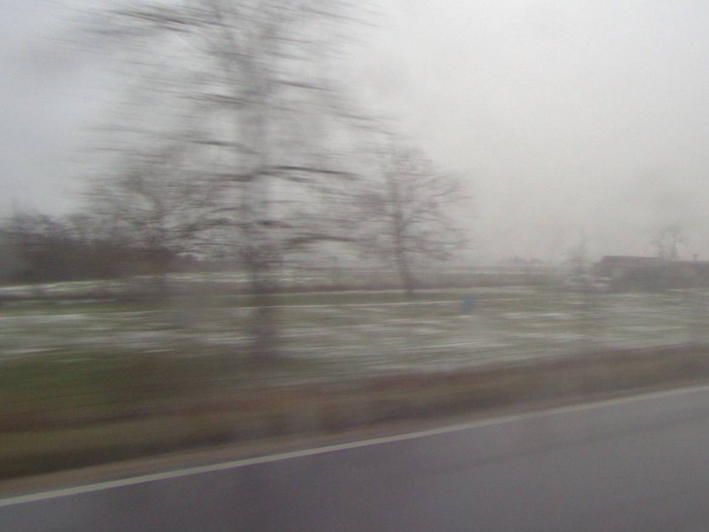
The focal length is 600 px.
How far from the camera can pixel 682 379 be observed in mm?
7982

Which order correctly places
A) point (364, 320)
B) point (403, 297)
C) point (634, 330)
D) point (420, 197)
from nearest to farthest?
1. point (420, 197)
2. point (634, 330)
3. point (364, 320)
4. point (403, 297)

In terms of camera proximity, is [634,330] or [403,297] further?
[403,297]

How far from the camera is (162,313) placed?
8.36 m

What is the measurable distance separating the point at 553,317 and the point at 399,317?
254 inches

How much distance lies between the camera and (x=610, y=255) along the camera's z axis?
199ft

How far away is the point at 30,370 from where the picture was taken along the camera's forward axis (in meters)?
13.4

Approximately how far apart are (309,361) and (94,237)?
16.9ft

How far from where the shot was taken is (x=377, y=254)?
43.2 feet

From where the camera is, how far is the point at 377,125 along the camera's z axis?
49.6 feet

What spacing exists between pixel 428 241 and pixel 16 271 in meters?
65.7

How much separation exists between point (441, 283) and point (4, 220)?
45228 mm

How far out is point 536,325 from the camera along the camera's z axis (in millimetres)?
21301

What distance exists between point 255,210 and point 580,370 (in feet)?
27.8

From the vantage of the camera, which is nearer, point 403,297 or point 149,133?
point 149,133

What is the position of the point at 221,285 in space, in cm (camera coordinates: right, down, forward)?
(-195, 27, 911)

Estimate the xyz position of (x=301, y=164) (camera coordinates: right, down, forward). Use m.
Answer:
(-1.28, -2.40, 14.88)

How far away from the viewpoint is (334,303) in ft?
102

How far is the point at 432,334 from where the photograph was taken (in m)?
18.7

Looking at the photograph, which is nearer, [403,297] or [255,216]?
[255,216]

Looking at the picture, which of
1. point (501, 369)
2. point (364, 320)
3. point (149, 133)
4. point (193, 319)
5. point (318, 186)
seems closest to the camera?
point (193, 319)

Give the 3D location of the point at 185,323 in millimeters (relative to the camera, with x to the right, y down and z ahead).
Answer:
(-2275, 745, 8396)

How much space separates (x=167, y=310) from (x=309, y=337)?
10.6 m
